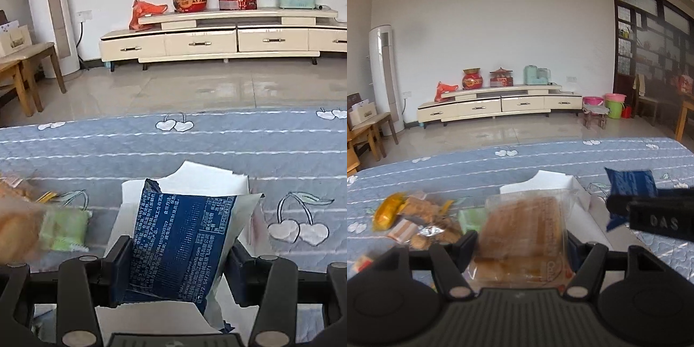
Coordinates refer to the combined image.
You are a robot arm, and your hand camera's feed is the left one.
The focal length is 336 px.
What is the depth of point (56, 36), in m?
2.476
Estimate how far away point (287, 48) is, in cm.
214.9
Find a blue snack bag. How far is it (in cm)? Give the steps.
Location: (183, 242)
Edges: (171, 300), (190, 194)
Size in the image = √((190 - 171)² + (300 - 194)²) = 108 px
Real size ≈ 4.0 cm
Depth = focal length · real size / size in the image = 336 · 4.0 / 108 = 12.4 cm
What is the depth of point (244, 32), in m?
2.128
